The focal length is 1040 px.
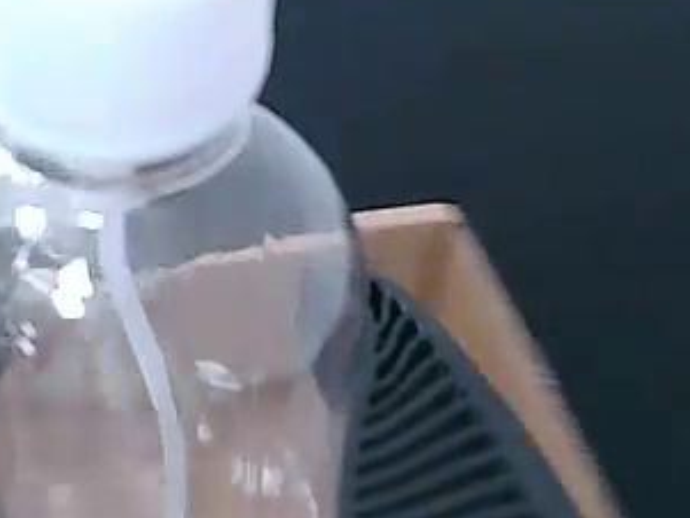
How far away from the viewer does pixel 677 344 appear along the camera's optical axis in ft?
0.962

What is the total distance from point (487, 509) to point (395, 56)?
0.280 meters

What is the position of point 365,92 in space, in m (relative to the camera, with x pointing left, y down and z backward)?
(-0.007, -0.055, -0.346)

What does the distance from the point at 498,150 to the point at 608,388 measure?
0.282 feet

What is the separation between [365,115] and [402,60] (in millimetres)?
32

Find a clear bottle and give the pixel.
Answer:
(152, 271)

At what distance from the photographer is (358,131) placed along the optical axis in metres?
0.333

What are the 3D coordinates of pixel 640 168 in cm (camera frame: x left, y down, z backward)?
(-9.1, -2.9, -33.6)

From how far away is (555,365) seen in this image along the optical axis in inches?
11.18

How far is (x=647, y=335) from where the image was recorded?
0.965 feet

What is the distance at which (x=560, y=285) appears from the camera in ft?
0.987

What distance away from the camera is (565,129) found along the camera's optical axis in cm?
34.3

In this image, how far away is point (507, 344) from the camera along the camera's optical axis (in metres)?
0.228

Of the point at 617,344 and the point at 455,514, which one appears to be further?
the point at 617,344

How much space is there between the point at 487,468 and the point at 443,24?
0.963 feet

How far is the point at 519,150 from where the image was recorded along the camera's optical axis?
1.096ft
